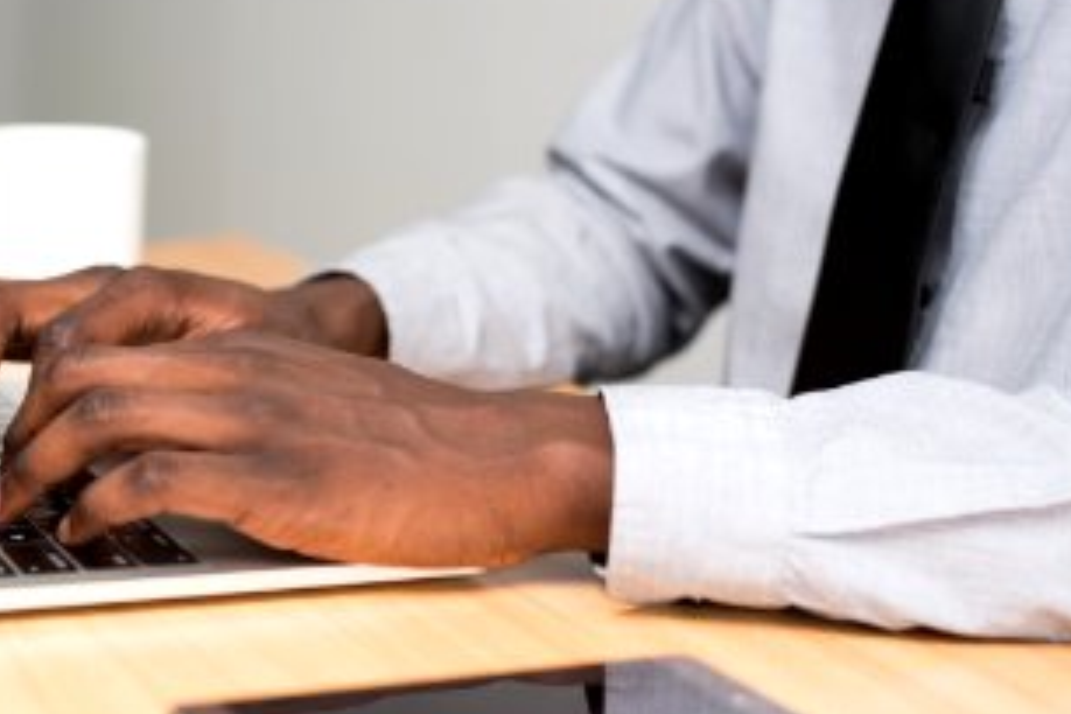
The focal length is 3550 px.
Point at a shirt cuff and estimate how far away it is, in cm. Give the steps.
Position in the image: (701, 495)
Edge pixels: (680, 386), (715, 600)
Apparent size = √((715 − 680)² + (600 − 386)²) = 217 px
True size ≈ 6.1 cm
Distance = focal length × true size ÷ apparent size = 3550 × 6.1 ÷ 217 = 99.8 cm
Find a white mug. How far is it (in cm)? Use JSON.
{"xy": [57, 197], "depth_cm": 137.5}
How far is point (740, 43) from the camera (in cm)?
140.1
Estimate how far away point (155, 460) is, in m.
0.976
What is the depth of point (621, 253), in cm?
139.7
